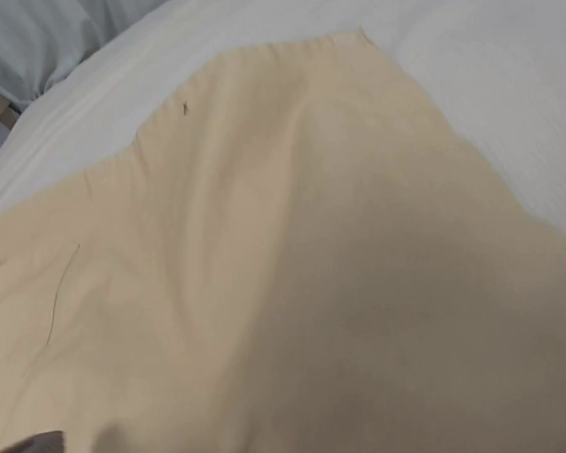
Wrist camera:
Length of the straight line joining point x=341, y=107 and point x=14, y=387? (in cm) 25.7 cm
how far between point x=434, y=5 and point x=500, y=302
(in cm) 23.5 cm
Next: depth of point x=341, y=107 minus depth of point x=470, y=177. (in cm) 5.4 cm
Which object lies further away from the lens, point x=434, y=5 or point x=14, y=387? point x=434, y=5
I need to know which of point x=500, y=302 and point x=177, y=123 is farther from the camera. point x=177, y=123
